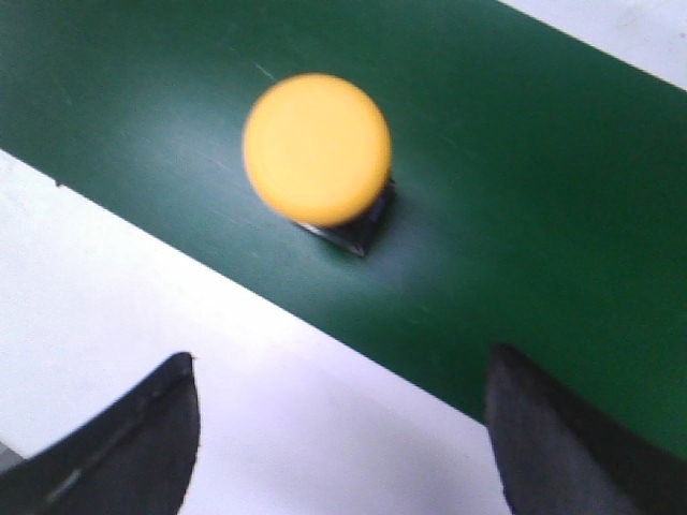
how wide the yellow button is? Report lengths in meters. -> 0.032
